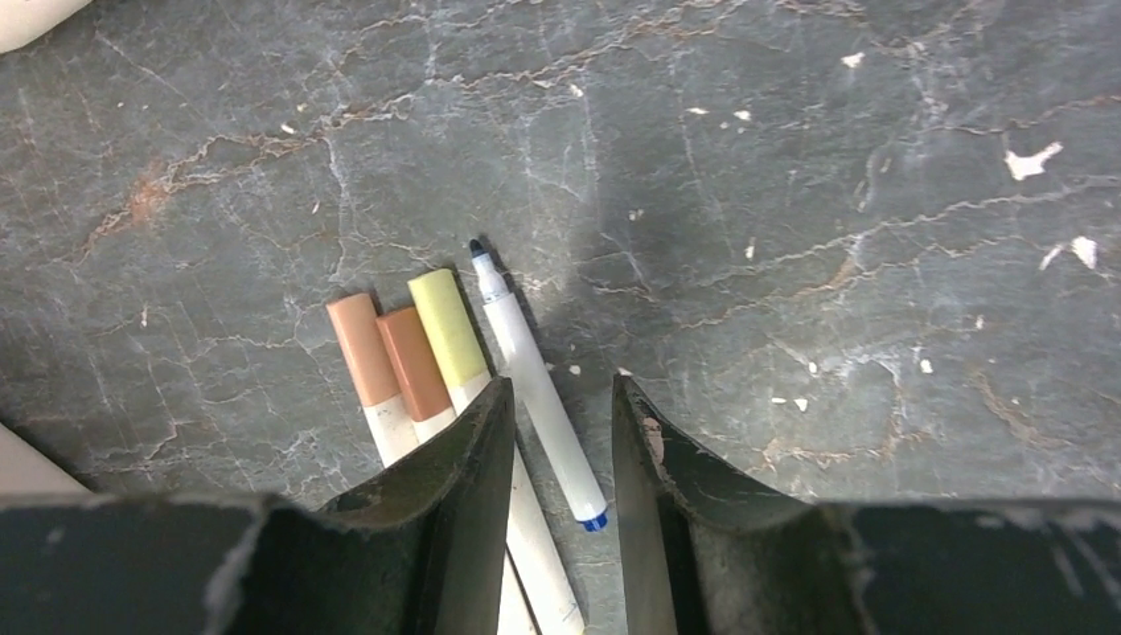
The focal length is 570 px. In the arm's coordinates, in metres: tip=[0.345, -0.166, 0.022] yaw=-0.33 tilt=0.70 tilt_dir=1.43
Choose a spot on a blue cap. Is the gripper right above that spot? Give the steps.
Blue cap: at (596, 523)
Spot straight below the gripper: (568, 378)
Offset right in the picture ≈ 0.009 m
Offset up in the picture ≈ -0.044 m
Picture right, in the arm's axes = (cos(yaw), sin(yaw)) = (cos(-0.33), sin(-0.33)) = (0.946, -0.324)
Picture up, in the arm's axes = (-sin(yaw), cos(yaw)) = (0.324, 0.946)
Move = offset right · picture right + offset up · picture up = 0.009 · (0.946, -0.324) + (-0.044) · (0.324, 0.946) = (-0.006, -0.045) m
Target = tip + move = (0.345, -0.166) + (-0.006, -0.045) = (0.339, -0.211) m
Distance to move = √((-0.006)² + (-0.045)²) = 0.045 m
Lined up (within 0.02 m)? 0.045 ≥ 0.02, so no
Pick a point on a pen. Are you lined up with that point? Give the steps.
Pen: at (534, 389)
Spot straight below the gripper: (568, 378)
Offset right in the picture ≈ -0.009 m
Offset up in the picture ≈ -0.003 m
Picture right, in the arm's axes = (cos(yaw), sin(yaw)) = (cos(-0.33), sin(-0.33)) = (0.946, -0.324)
Picture up, in the arm's axes = (-sin(yaw), cos(yaw)) = (0.324, 0.946)
Move = offset right · picture right + offset up · picture up = -0.009 · (0.946, -0.324) + (-0.003) · (0.324, 0.946) = (-0.009, 0.000) m
Target = tip + move = (0.345, -0.166) + (-0.009, 0.000) = (0.336, -0.166) m
Distance to move = √((-0.009)² + 0.000²) = 0.009 m
Lined up (within 0.02 m)? 0.009 < 0.02, so yes
